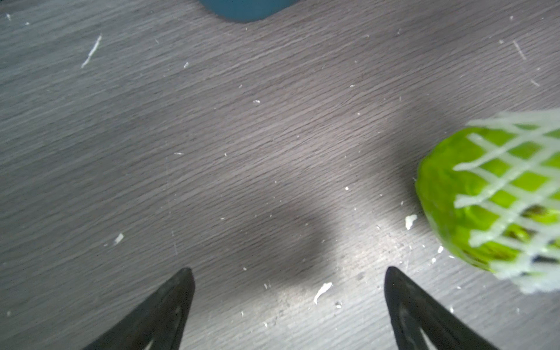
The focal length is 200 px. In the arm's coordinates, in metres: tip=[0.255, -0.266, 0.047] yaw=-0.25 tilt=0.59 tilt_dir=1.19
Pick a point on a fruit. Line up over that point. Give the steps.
Fruit: at (439, 188)
Where the gripper would land: (281, 257)
Offset right in the image ~ 0.083 m
Offset up in the image ~ 0.041 m
Image right, in the arm's axes = (cos(yaw), sin(yaw)) = (cos(-0.25), sin(-0.25)) = (0.969, -0.247)
Image up, in the arm's axes = (-sin(yaw), cos(yaw)) = (0.247, 0.969)
Move = offset right * image right + offset up * image up = 0.083 * (0.969, -0.247) + 0.041 * (0.247, 0.969) = (0.091, 0.019) m
Target = tip + move = (0.255, -0.266) + (0.091, 0.019) = (0.346, -0.247) m
Length of the move = sqrt(0.091**2 + 0.019**2) = 0.093 m
Lined up before moving (within 0.02 m)? 0.093 >= 0.02, so no
